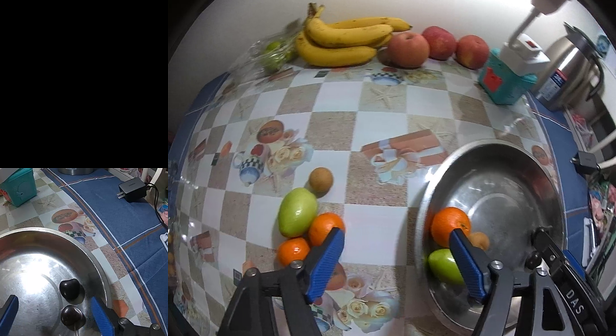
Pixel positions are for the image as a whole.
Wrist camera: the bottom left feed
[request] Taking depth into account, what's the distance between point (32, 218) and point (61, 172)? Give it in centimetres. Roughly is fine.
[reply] 24
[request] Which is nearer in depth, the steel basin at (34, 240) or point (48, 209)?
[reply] steel basin at (34, 240)
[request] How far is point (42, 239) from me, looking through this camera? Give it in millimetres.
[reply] 181
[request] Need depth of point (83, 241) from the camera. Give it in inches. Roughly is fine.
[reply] 8
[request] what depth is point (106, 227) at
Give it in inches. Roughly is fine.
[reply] 9
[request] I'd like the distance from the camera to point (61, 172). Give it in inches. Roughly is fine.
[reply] 14
